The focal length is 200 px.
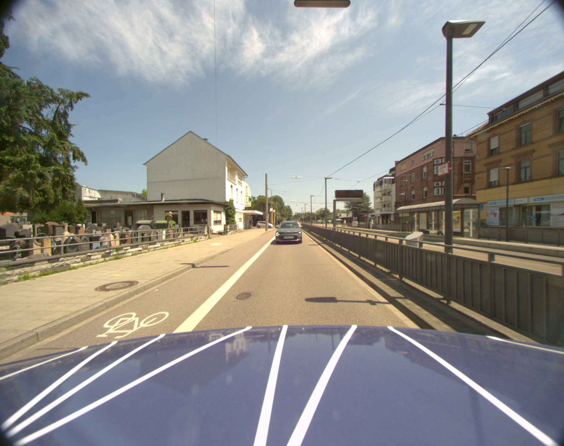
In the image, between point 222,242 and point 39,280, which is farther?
point 222,242

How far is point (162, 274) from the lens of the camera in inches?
254

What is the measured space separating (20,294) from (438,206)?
22008mm

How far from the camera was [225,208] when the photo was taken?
85.9 feet

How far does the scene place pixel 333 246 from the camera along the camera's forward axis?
38.4ft

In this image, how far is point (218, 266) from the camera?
791 cm

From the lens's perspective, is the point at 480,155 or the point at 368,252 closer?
the point at 368,252

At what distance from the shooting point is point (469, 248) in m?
12.2

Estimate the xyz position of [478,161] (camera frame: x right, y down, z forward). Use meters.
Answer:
(24.64, -7.67, 25.10)

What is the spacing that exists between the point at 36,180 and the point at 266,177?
26.8 metres

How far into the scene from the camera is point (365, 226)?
3771cm

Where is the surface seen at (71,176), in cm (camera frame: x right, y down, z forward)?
(-816, -178, 807)

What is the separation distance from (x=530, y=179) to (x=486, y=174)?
488cm

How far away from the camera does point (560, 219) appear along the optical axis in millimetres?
17272

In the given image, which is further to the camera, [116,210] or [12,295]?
[116,210]

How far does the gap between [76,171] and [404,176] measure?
48524mm

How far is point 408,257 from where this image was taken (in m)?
4.27

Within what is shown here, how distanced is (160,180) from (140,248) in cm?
2465

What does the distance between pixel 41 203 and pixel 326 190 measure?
14415mm

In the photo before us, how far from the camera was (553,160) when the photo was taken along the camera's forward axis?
58.6ft

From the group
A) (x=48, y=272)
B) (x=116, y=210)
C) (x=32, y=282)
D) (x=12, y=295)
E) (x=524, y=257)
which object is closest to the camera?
(x=12, y=295)

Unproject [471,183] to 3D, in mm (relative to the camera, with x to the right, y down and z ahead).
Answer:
(29410, -6055, 31115)

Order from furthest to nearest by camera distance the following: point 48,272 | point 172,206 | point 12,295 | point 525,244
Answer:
point 172,206
point 525,244
point 48,272
point 12,295
